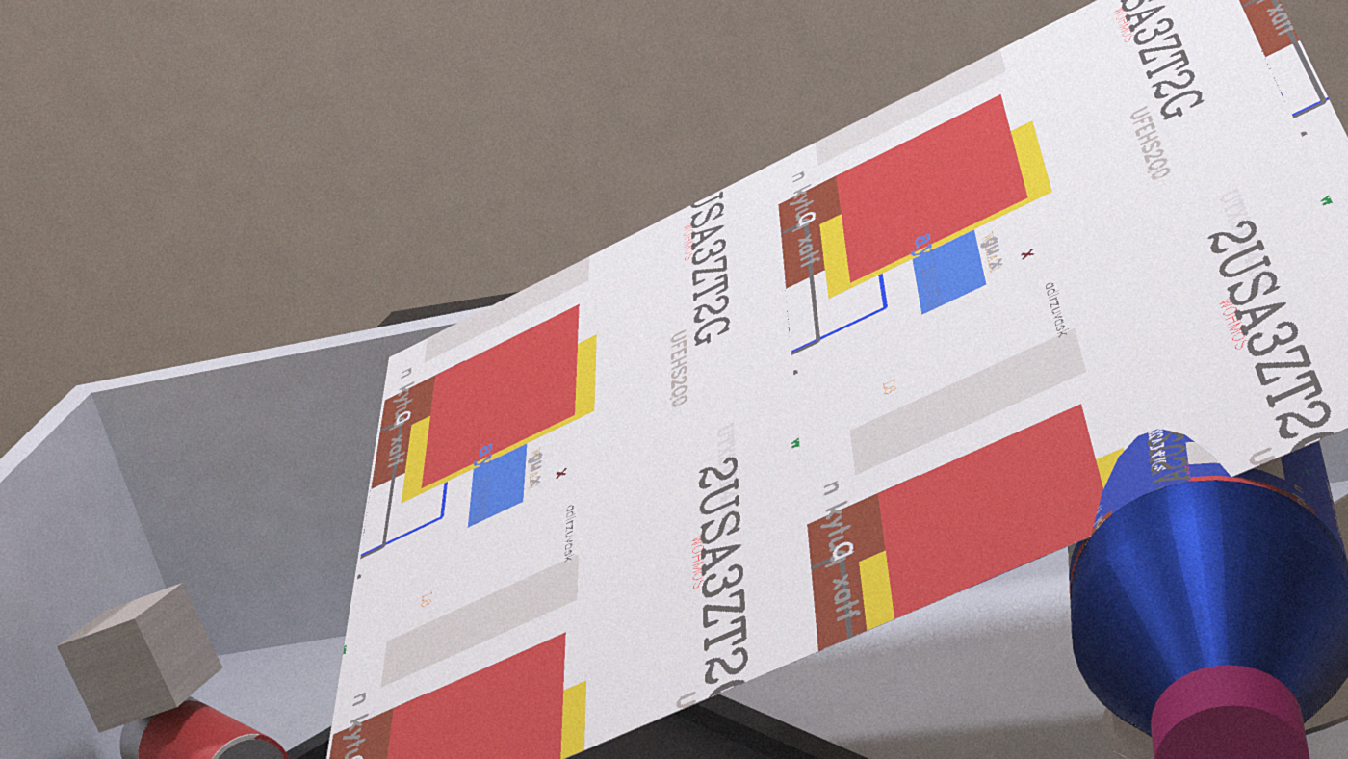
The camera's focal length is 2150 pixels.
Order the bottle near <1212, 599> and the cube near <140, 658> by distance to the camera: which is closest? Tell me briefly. Should be the bottle.
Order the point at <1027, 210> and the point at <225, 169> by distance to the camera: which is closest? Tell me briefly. Should be the point at <1027, 210>.
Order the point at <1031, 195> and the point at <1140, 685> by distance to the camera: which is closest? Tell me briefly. Should be the point at <1140, 685>.
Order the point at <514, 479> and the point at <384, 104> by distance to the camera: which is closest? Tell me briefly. Should be the point at <514, 479>.
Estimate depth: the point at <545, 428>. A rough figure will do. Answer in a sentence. It's about 24 in away.
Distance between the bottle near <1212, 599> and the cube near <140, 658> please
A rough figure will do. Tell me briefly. Roughly 15 in.
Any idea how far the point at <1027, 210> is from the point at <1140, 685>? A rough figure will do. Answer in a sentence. They're about 7 in apart.
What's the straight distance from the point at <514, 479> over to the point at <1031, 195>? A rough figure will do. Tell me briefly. Approximately 6 in.
